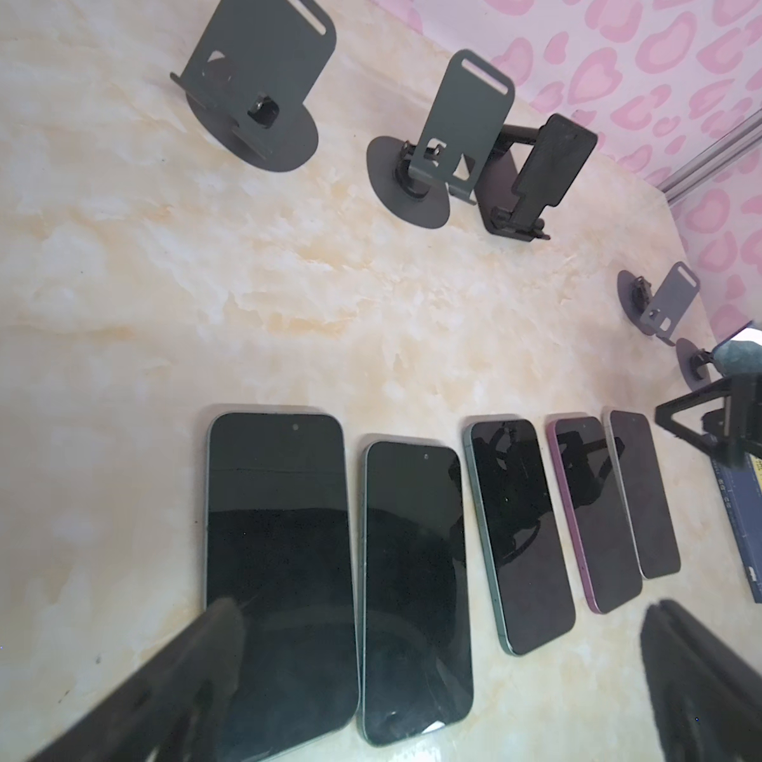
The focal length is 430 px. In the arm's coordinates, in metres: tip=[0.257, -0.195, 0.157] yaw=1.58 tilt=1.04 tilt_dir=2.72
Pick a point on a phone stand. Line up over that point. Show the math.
Phone stand: at (260, 56)
Where the gripper would land: (256, 613)
Error right in the image: about -0.058 m
Error up in the image: about 0.272 m
Image right, in the arm's axes = (cos(yaw), sin(yaw)) = (cos(1.58), sin(1.58)) = (-0.009, 1.000)
Image up, in the arm's axes = (-sin(yaw), cos(yaw)) = (-1.000, -0.009)
Move = error right * image right + error up * image up = -0.058 * (-0.009, 1.000) + 0.272 * (-1.000, -0.009) = (-0.271, -0.060) m
Goal = tip + move = (0.257, -0.195) + (-0.271, -0.060) = (-0.014, -0.255) m
Distance to move = sqrt((-0.271)^2 + (-0.060)^2) = 0.278 m
Lined up to begin with (within 0.02 m)? 0.278 >= 0.02, so no
